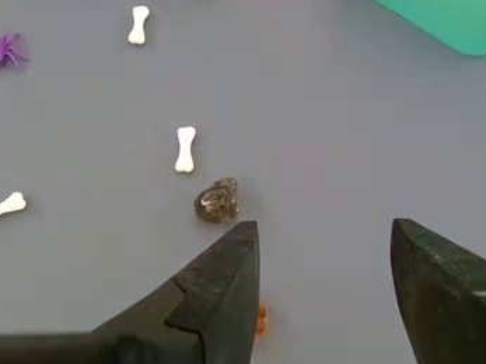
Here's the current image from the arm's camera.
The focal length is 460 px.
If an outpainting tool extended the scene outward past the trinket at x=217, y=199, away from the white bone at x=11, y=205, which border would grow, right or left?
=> Right
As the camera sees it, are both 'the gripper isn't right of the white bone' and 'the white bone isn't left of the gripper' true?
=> No
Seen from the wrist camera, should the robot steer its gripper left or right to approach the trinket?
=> Left
